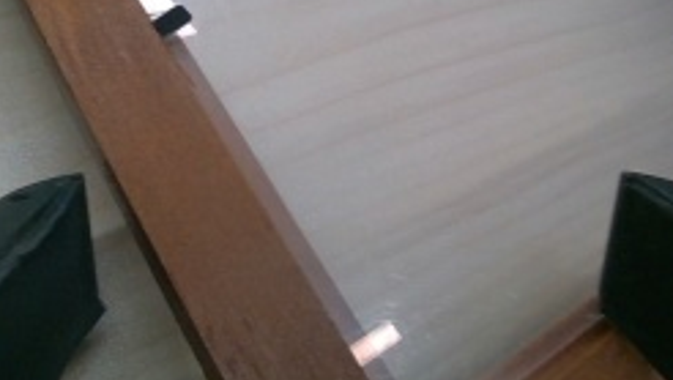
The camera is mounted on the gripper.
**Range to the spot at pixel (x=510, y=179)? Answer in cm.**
16.5cm

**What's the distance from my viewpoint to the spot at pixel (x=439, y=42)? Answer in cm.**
17.2cm

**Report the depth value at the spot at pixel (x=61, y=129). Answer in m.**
0.117m

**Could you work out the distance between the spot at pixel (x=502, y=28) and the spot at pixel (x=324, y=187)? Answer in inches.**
3.4in

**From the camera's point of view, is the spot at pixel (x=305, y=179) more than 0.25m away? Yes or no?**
no

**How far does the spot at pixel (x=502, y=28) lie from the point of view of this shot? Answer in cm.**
18.7cm

